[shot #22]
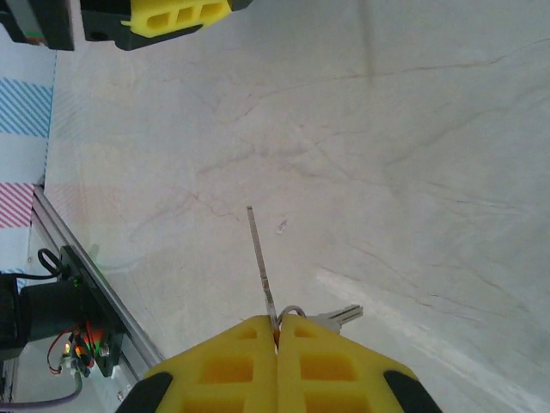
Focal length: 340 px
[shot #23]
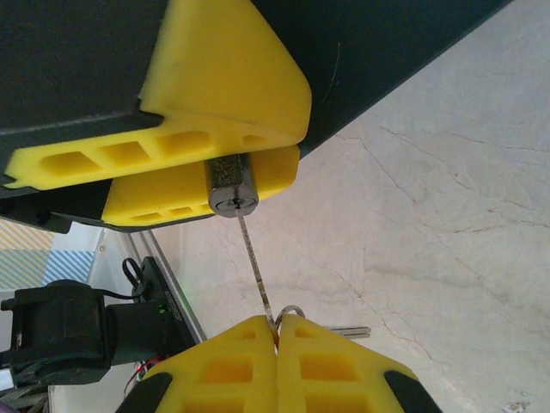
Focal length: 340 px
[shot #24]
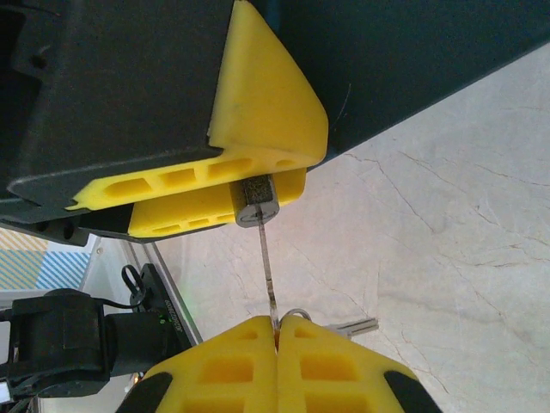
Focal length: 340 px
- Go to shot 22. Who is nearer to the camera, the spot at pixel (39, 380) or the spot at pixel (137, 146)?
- the spot at pixel (137, 146)
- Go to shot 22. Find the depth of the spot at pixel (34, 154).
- approximately 600 mm
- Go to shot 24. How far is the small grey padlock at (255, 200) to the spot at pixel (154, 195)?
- approximately 26 mm
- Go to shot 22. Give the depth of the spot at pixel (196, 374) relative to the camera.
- approximately 64 mm
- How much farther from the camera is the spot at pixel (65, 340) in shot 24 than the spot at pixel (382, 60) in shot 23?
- 214 mm
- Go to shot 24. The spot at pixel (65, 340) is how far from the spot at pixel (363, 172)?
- approximately 282 mm
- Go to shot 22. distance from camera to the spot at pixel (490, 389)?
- approximately 129 mm
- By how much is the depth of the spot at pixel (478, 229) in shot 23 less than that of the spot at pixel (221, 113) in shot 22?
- 72 mm
